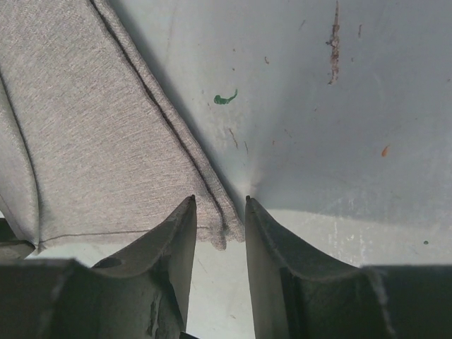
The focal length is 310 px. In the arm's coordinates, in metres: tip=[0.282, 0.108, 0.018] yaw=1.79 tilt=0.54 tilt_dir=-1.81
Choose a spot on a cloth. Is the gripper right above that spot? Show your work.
Cloth: at (46, 105)
Spot straight below the gripper: (227, 194)
Error right in the image ≈ -0.125 m
Error up in the image ≈ 0.021 m
Image right, in the arm's axes = (cos(yaw), sin(yaw)) = (cos(1.79), sin(1.79)) = (-0.217, 0.976)
Image up, in the arm's axes = (-sin(yaw), cos(yaw)) = (-0.976, -0.217)
Move = error right · image right + error up · image up = -0.125 · (-0.217, 0.976) + 0.021 · (-0.976, -0.217) = (0.007, -0.127) m
New position = tip + move = (0.282, 0.108) + (0.007, -0.127) = (0.289, -0.019) m
Distance to move = √(0.007² + (-0.127)²) = 0.127 m
Lined up (within 0.02 m)? 0.127 ≥ 0.02, so no
